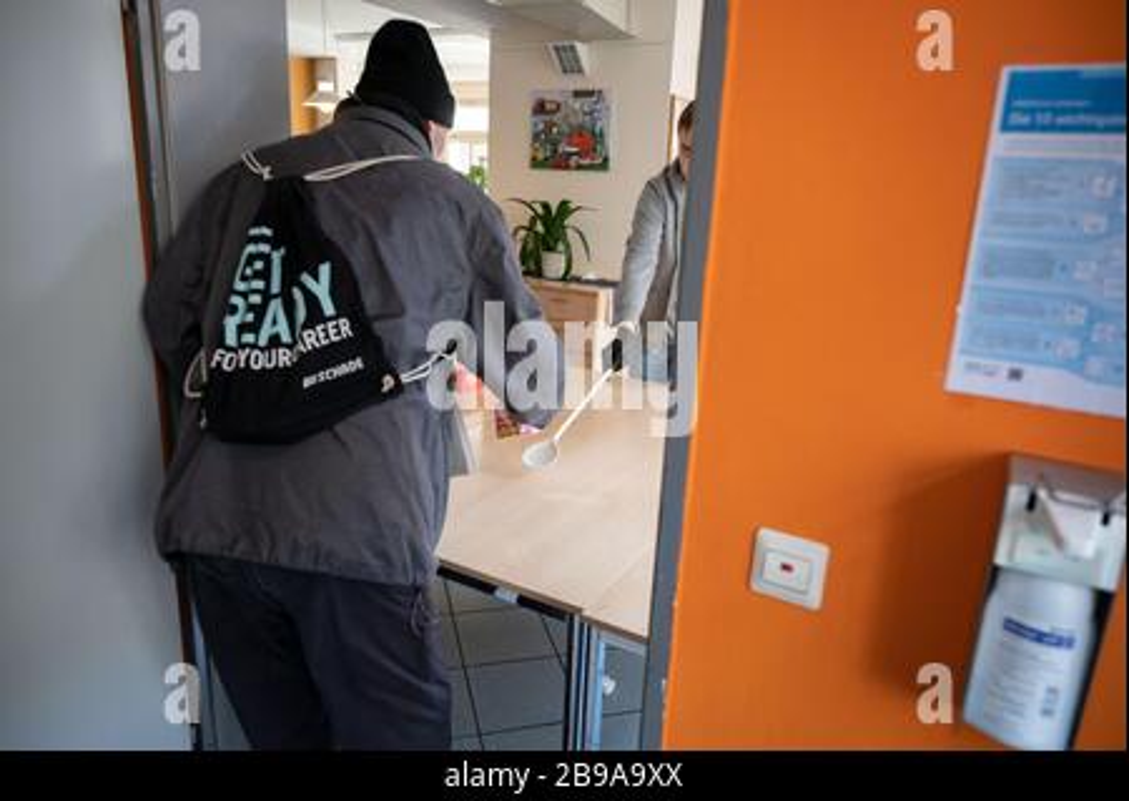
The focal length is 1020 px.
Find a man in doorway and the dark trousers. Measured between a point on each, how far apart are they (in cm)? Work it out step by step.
Man in doorway: pixel (357, 478), depth ≈ 148.3 cm
Dark trousers: pixel (324, 659), depth ≈ 155.9 cm
Gap across the image ≈ 29.1 cm
Depth gap = 155.9 − 148.3 = 7.6 cm
Total distance = √(gap across the image² + depth gap²) = √(29.1² + 7.6²) = 30.1 cm
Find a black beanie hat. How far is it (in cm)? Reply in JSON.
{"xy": [407, 74], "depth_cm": 159.7}
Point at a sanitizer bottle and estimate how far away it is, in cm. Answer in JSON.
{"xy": [1032, 661], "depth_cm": 100.1}
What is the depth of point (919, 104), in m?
1.04
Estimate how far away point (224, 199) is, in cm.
156.5
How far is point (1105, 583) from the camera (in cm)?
97.4
